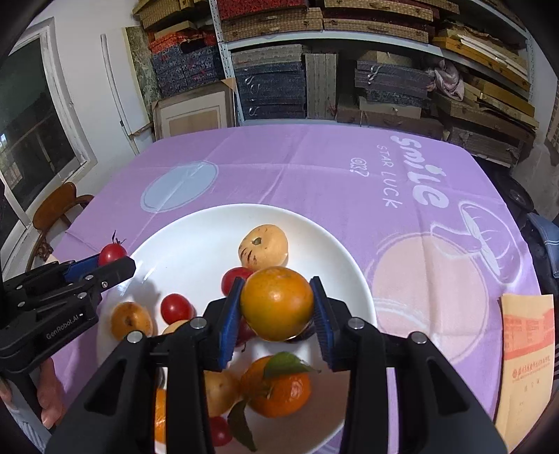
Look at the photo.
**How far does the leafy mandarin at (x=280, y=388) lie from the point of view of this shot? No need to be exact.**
4 inches

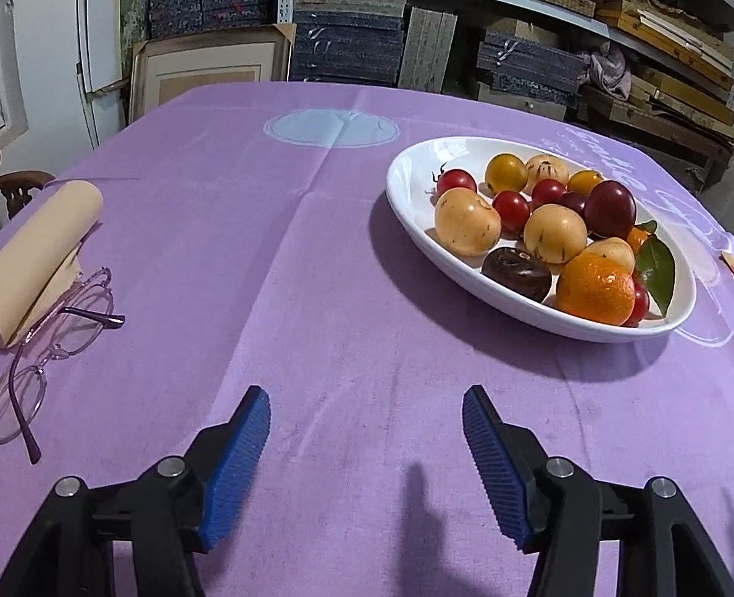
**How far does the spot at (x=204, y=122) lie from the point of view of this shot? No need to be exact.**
17 inches

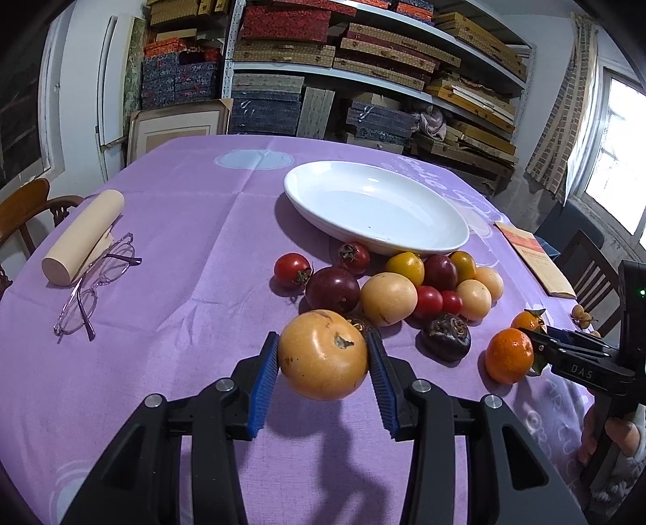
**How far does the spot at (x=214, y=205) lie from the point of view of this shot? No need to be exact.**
12 inches

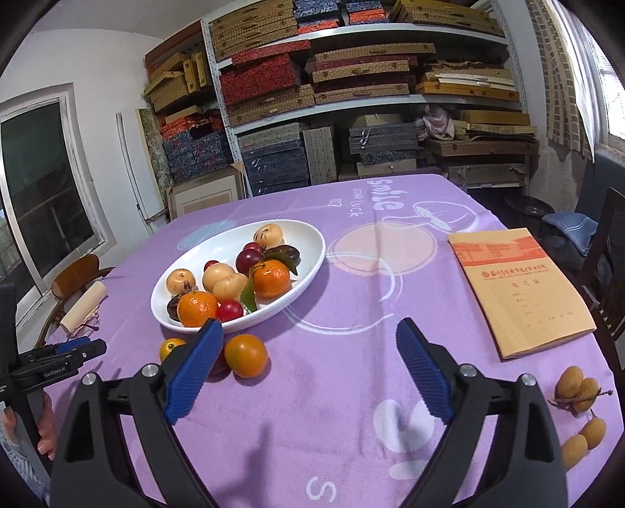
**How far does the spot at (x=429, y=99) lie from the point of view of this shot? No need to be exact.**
39 inches

